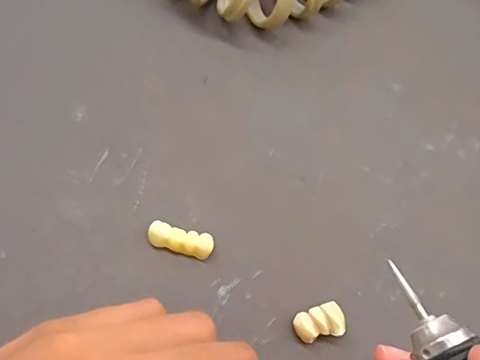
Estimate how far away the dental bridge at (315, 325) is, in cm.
20.6
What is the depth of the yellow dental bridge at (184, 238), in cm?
21.7
